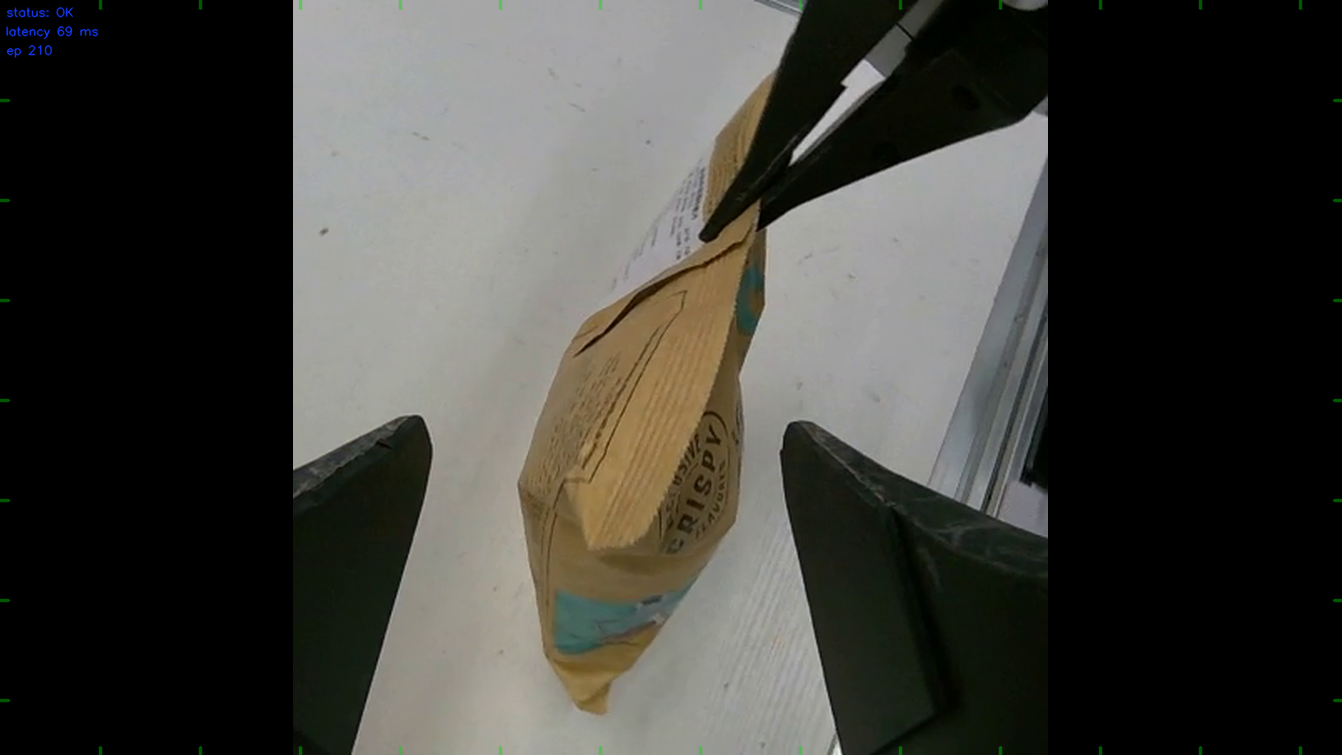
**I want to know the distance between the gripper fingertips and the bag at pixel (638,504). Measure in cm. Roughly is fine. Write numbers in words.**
Two centimetres.

